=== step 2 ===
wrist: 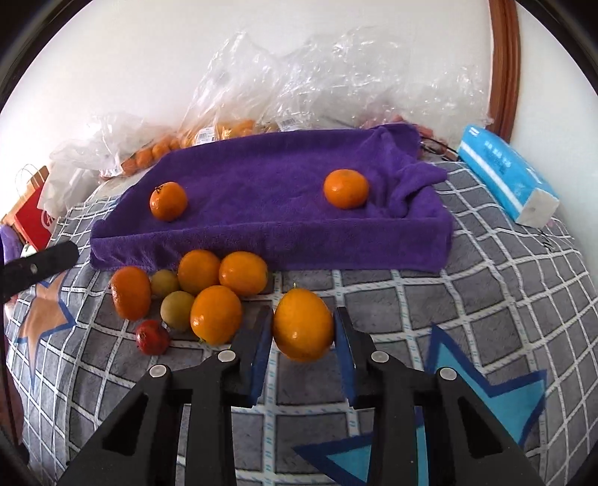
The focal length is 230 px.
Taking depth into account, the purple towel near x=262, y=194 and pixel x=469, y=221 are 220 mm apart.
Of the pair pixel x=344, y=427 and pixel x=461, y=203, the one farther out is pixel x=461, y=203.
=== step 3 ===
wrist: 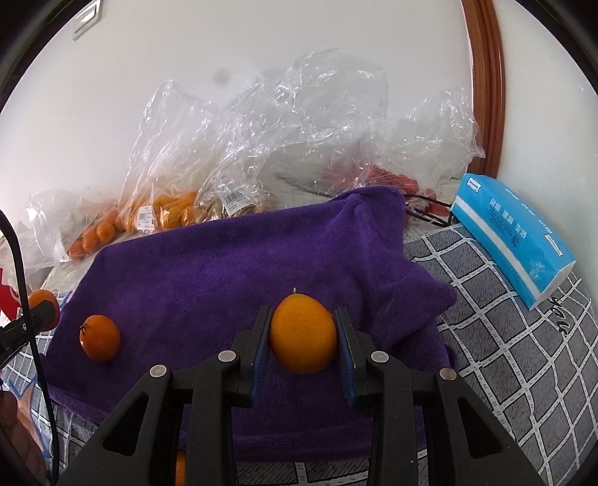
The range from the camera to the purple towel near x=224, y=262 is 228 mm.
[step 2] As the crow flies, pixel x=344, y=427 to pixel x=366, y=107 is 374 mm.
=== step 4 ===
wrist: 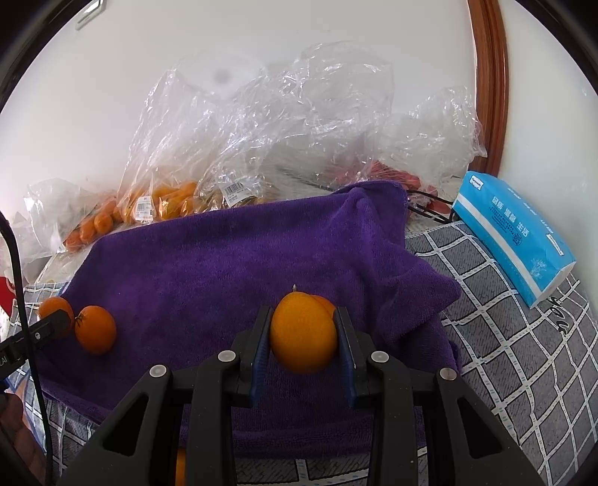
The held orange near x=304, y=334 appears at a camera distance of 97 mm.
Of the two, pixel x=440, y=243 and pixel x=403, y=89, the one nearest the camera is pixel x=440, y=243.
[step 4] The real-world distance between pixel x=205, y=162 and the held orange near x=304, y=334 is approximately 294 mm.
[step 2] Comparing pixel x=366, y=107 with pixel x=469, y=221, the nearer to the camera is pixel x=469, y=221.
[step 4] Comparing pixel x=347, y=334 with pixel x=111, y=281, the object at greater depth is pixel x=111, y=281.
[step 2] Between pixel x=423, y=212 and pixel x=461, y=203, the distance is 94 mm.
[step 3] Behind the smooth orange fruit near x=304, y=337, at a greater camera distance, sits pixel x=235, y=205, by 169 mm.
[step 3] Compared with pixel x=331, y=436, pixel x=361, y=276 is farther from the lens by 103 mm.
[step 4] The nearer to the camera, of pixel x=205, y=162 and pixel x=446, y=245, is pixel x=446, y=245.
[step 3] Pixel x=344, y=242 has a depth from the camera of 214 mm.
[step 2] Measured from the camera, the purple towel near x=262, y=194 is 234 mm away.
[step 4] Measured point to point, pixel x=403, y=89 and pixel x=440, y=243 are 298 mm apart.
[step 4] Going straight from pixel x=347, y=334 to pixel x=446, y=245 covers 175 mm.
